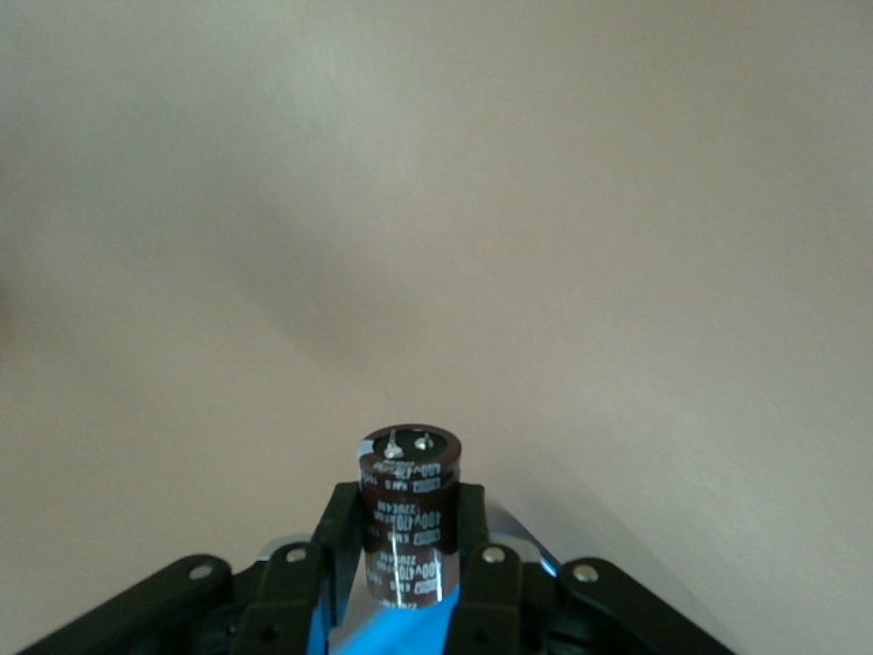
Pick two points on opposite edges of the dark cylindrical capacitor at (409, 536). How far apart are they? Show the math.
Actual span: about 5.2 cm
Endpoints: (409, 425), (409, 607)
Apparent span = 607 - 425 = 182 px
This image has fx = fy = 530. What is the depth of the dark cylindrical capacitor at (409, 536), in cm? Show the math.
Depth = focal length * actual span / apparent span = 530 * 5.2 / 182 = 15.1 cm
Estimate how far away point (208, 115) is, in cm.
31.3
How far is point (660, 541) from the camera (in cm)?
31.7
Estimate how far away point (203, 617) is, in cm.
10.4
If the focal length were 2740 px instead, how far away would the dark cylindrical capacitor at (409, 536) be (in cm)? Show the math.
Depth = focal length * actual span / apparent span = 2740 * 5.2 / 182 = 78.3 cm
